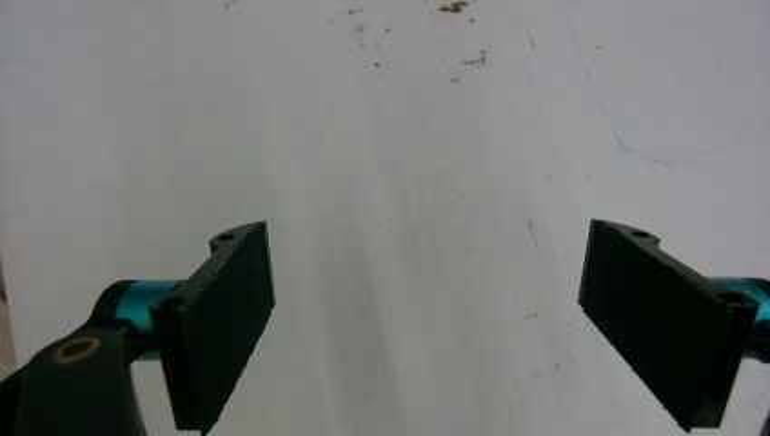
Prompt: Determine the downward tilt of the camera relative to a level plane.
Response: 78°

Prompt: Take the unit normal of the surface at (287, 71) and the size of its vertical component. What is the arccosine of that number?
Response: 0°

